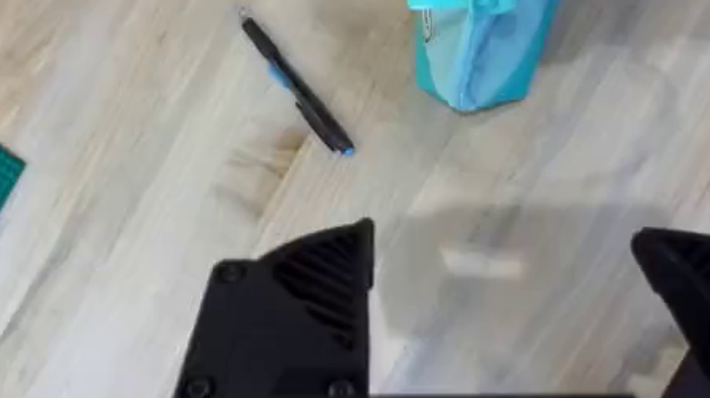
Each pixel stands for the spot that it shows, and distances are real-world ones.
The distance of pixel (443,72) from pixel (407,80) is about 2.3 inches.
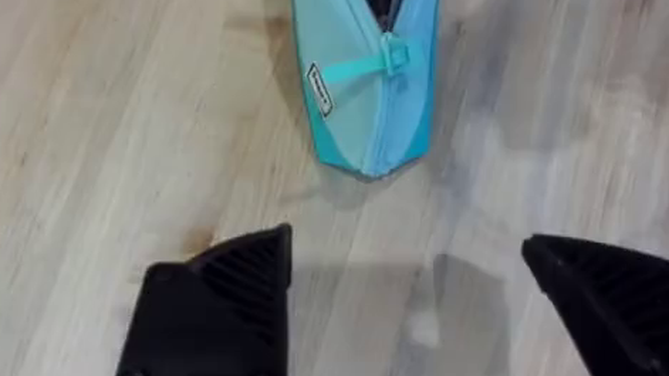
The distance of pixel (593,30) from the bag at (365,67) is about 8.5 inches.
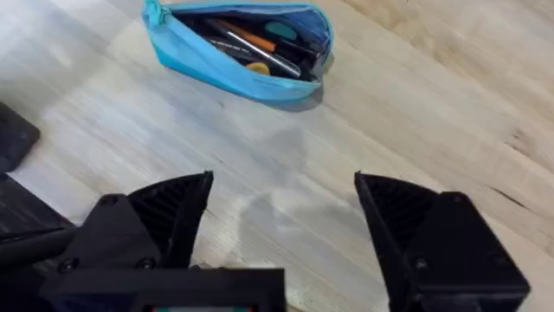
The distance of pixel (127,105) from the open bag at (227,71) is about 6.1 inches.
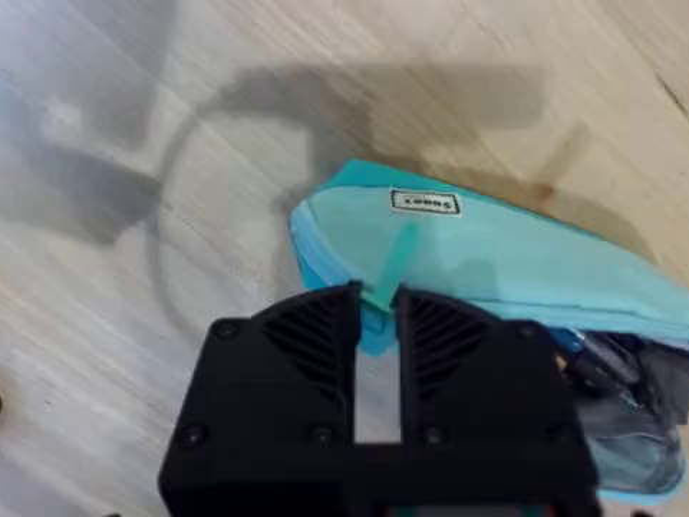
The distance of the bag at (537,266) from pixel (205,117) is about 7.0 inches.
